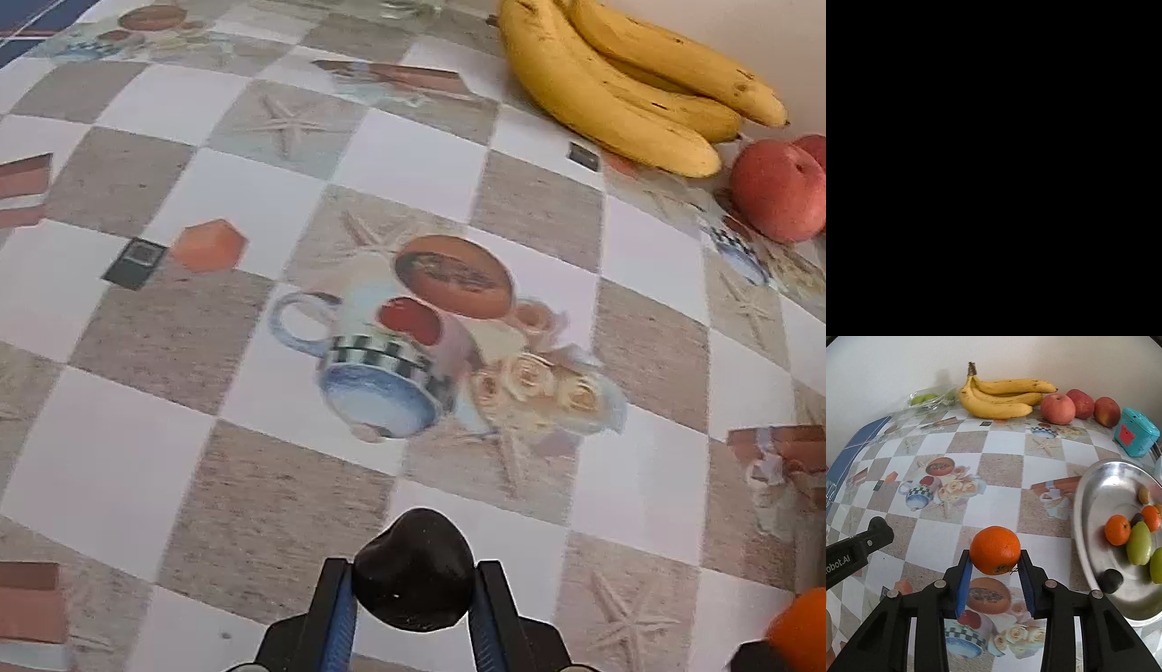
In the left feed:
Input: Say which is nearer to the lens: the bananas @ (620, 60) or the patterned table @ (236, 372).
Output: patterned table
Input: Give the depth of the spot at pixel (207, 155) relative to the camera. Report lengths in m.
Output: 0.243
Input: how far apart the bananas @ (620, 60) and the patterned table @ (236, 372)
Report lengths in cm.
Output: 32.4
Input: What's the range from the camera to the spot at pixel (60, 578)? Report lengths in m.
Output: 0.140
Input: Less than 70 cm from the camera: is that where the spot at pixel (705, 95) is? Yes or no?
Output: yes
